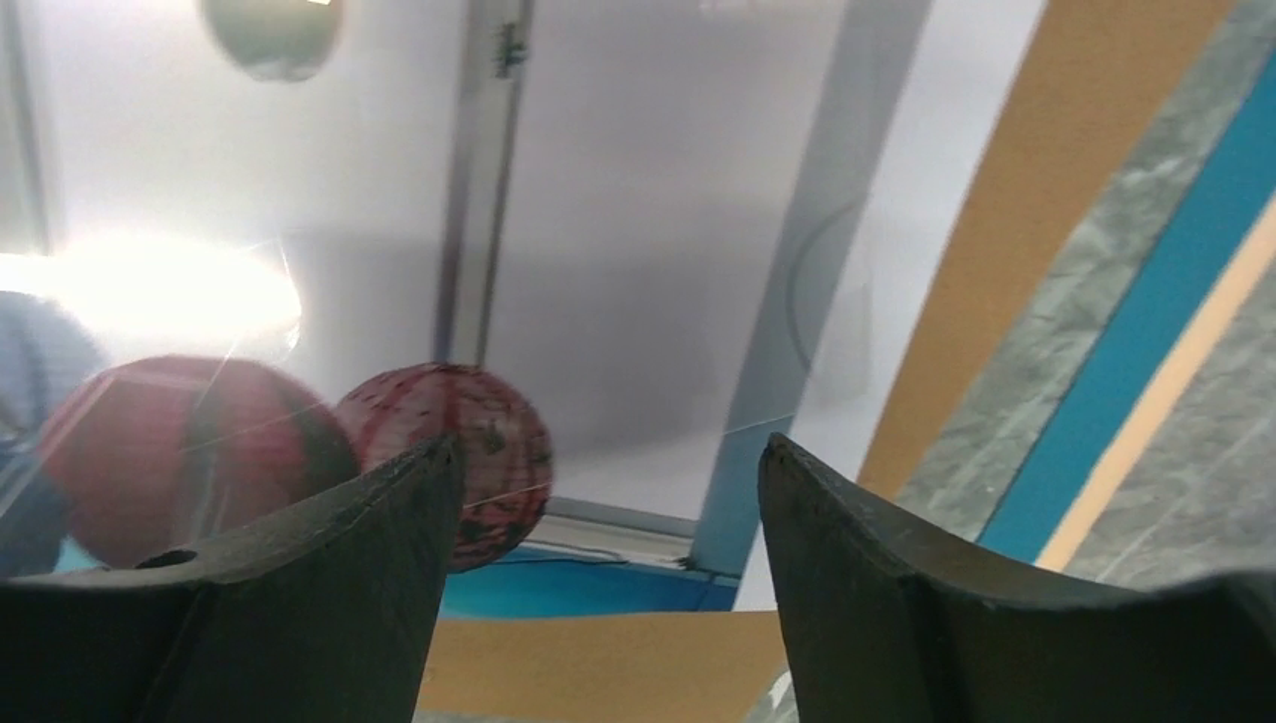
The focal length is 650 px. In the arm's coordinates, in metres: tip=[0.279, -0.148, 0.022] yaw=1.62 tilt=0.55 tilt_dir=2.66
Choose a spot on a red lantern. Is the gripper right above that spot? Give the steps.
Red lantern: pixel (428, 399)
Going straight down, the gripper lands at: (596, 417)
Error right in the image ≈ -0.039 m
Error up in the image ≈ 0.009 m
Image right, in the arm's axes = (cos(yaw), sin(yaw)) = (cos(1.62), sin(1.62)) = (-0.049, 0.999)
Image up, in the arm's axes = (-sin(yaw), cos(yaw)) = (-0.999, -0.049)
Move = error right · image right + error up · image up = -0.039 · (-0.049, 0.999) + 0.009 · (-0.999, -0.049) = (-0.007, -0.039) m
Goal = tip + move = (0.279, -0.148) + (-0.007, -0.039) = (0.272, -0.187) m
Length of the move = √((-0.007)² + (-0.039)²) = 0.040 m
Lined up (within 0.02 m)? 0.040 ≥ 0.02, so no
